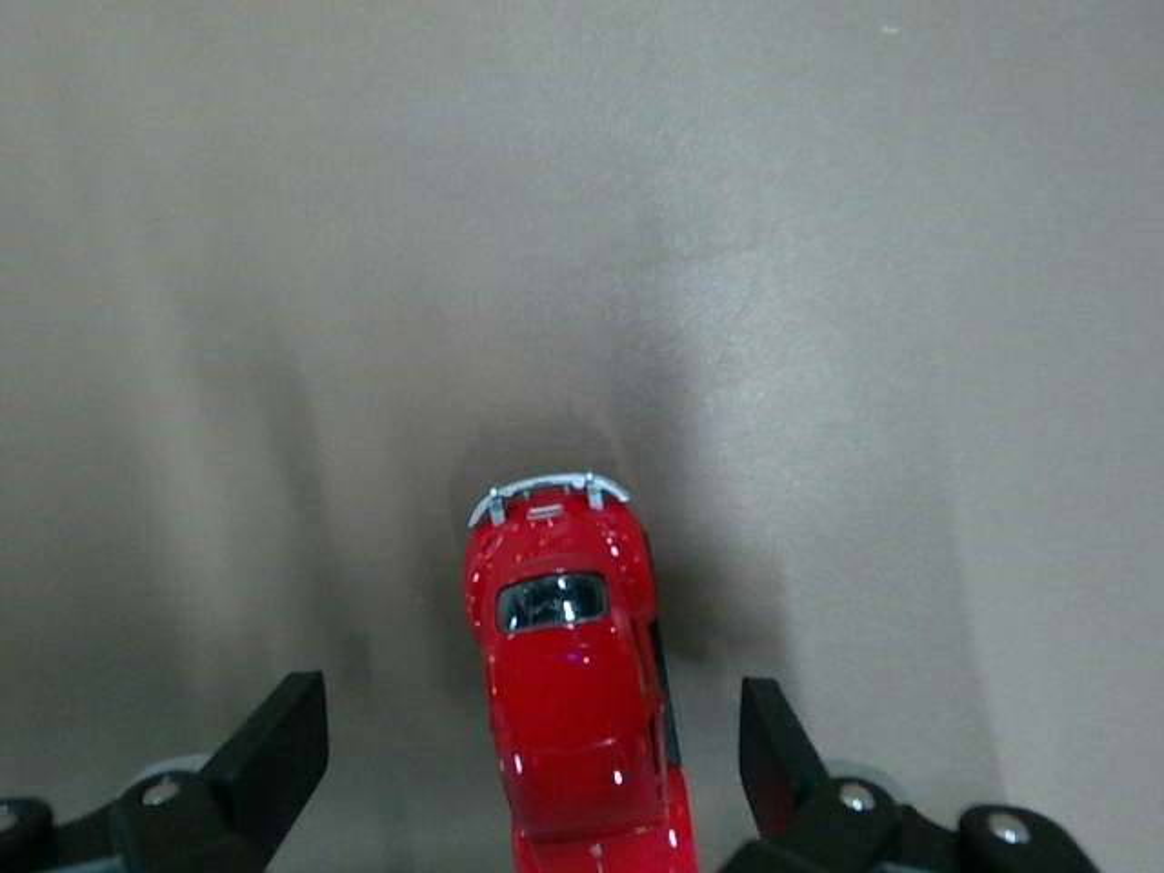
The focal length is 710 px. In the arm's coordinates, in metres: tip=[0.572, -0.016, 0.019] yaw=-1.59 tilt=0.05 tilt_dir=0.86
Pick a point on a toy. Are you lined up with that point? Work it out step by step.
Toy: at (573, 699)
Where the gripper would land: (540, 695)
Error right in the picture ≈ 0.009 m
Error up in the picture ≈ 0.010 m
Picture right, in the arm's axes = (cos(yaw), sin(yaw)) = (cos(-1.59), sin(-1.59)) = (-0.019, -1.000)
Picture up, in the arm's axes = (-sin(yaw), cos(yaw)) = (1.000, -0.019)
Move = error right × picture right + error up × picture up = 0.009 × (-0.019, -1.000) + 0.010 × (1.000, -0.019) = (0.010, -0.009) m
Target = tip + move = (0.572, -0.016) + (0.010, -0.009) = (0.582, -0.025) m
Distance to move = √(0.010² + (-0.009)²) = 0.013 m
Lined up (within 0.02 m)? 0.013 < 0.02, so yes
